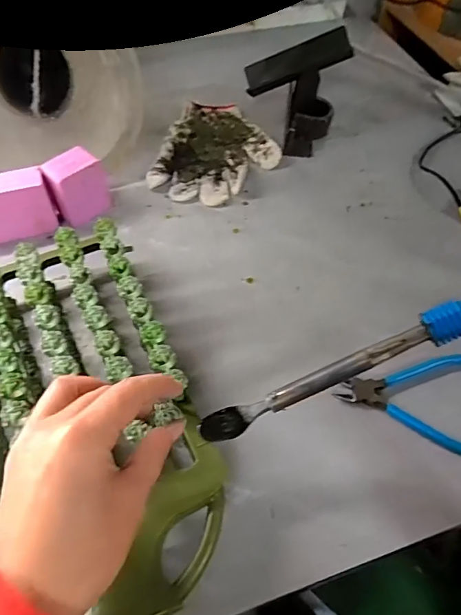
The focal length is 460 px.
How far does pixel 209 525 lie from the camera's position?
0.316m

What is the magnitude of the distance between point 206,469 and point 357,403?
154mm

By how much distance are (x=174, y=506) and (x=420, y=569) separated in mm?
899

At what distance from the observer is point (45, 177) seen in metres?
0.484

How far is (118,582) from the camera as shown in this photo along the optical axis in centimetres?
27.2

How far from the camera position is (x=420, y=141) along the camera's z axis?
25.32 inches

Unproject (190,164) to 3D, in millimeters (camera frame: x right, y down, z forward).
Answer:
(-51, -185, 595)

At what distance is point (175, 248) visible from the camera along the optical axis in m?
0.519

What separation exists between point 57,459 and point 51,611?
0.062 m

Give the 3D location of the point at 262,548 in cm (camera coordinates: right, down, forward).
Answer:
(2.5, 18.5, 35.3)

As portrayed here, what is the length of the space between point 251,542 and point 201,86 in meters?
0.608

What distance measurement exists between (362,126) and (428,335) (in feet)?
1.488

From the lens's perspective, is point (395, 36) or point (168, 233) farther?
point (395, 36)

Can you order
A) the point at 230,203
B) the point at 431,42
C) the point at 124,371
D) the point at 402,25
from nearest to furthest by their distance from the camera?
the point at 124,371, the point at 230,203, the point at 431,42, the point at 402,25

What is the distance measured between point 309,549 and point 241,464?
8.2 cm

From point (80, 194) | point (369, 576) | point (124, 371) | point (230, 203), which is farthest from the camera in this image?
point (369, 576)

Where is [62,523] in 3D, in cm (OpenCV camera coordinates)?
(-7.6, 9.8, 20.9)

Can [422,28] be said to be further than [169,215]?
Yes

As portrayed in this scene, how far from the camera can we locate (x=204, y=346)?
1.459 ft

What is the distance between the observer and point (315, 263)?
517 mm

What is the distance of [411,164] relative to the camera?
614 mm

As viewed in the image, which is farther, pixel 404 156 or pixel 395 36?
pixel 395 36

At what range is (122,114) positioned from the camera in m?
0.535
